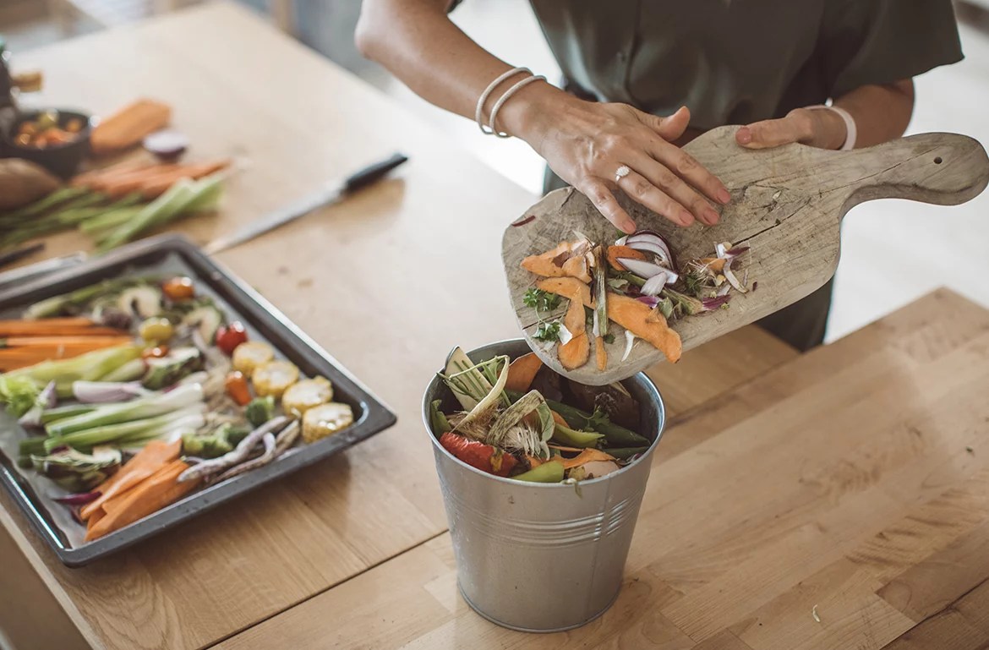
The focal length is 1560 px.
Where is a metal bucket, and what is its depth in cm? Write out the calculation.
Position in the image: (543, 527)
Endpoints: (513, 628), (628, 379)
Size in the image = sqrt((628 - 513)**2 + (628 - 379)**2) = 274 px
Real size ~ 21.2 cm
Distance = focal length * real size / size in the image = 1560 * 21.2 / 274 = 120.7 cm
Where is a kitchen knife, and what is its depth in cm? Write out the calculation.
Position in the image: (308, 204)
Endpoints: (207, 253), (407, 157)
Size in the image = sqrt((407 - 207)**2 + (253 - 157)**2) = 222 px
Real size ~ 26.0 cm
Distance = focal length * real size / size in the image = 1560 * 26.0 / 222 = 182.7 cm
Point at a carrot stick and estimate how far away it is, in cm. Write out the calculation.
Position in the image: (143, 499)
Endpoints: (86, 535), (188, 466)
Size in the image = sqrt((188 - 86)**2 + (535 - 466)**2) = 123 px
Real size ~ 10.7 cm
Distance = focal length * real size / size in the image = 1560 * 10.7 / 123 = 135.7 cm
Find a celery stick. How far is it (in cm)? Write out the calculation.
Position in the image: (122, 428)
Endpoints: (45, 446), (204, 406)
Size in the image = sqrt((204 - 45)**2 + (446 - 406)**2) = 164 px
Real size ~ 15.3 cm
Distance = focal length * real size / size in the image = 1560 * 15.3 / 164 = 145.5 cm
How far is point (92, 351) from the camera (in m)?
1.583
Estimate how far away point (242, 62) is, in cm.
221.7
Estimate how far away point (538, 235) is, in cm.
132.7
